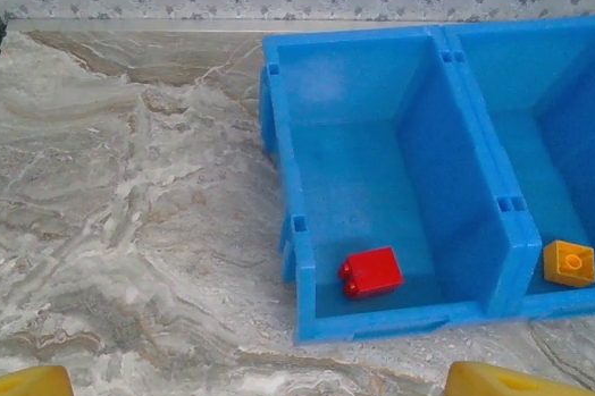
Suppose a toy car drives from the blue tray located at (x=437, y=144) straight to the photo's right side. Does it have to cross the middle of the photo?
no
As a diptych made by cutting this image in two, which panel omits the part of the blue tray located at (x=437, y=144), right or left?
left
